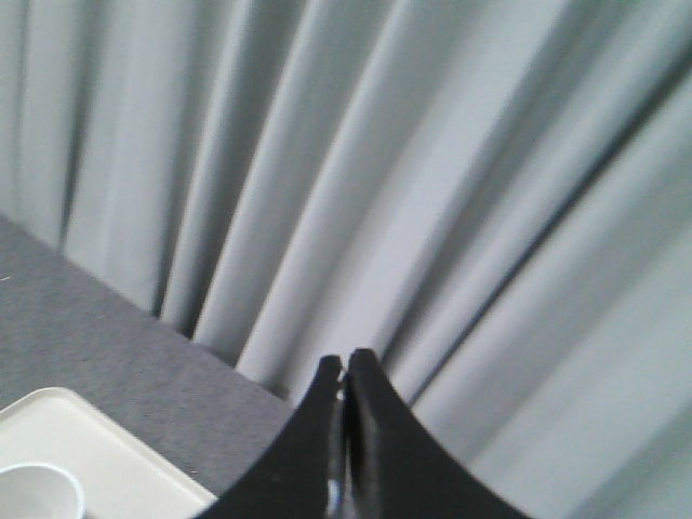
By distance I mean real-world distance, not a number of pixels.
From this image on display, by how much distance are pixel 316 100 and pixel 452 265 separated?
9.99 inches

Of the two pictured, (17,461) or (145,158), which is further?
(145,158)

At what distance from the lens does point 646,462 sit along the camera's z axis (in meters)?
0.614

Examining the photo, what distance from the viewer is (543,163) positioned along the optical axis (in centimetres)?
54.4

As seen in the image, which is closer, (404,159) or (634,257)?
(634,257)

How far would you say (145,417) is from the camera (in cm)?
66.9

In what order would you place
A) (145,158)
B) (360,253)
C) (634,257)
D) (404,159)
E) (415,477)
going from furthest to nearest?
1. (145,158)
2. (360,253)
3. (404,159)
4. (634,257)
5. (415,477)

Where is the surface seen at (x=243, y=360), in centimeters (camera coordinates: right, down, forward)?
(-14.6, 16.8, 79.1)

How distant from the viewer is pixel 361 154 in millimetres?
617

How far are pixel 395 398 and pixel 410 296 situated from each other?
0.566 metres

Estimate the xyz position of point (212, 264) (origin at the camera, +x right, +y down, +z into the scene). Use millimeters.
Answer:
(-194, 26, 795)

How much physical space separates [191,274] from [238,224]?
0.134m

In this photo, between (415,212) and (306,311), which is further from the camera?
(306,311)

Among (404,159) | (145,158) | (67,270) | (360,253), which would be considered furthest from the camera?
(67,270)

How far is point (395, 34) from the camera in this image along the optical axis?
542mm

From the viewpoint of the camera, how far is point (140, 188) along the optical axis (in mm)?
756

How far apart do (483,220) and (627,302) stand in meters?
0.175

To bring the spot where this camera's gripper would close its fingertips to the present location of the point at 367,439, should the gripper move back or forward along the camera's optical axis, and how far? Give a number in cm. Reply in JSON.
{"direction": "back", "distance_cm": 3.4}

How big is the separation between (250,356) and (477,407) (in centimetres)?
32.6

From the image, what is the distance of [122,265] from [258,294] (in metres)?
0.221

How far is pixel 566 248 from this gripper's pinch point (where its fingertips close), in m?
0.491

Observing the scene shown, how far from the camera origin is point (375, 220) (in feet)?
2.163

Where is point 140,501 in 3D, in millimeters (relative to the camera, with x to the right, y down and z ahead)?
(-218, 273, 578)

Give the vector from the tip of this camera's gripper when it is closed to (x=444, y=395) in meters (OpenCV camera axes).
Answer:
(0.126, 0.154, 0.555)

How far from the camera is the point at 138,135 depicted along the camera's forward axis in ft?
2.369

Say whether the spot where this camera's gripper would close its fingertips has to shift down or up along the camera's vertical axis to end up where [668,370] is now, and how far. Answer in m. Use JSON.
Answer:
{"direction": "down", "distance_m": 0.097}

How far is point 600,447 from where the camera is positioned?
2.027 feet
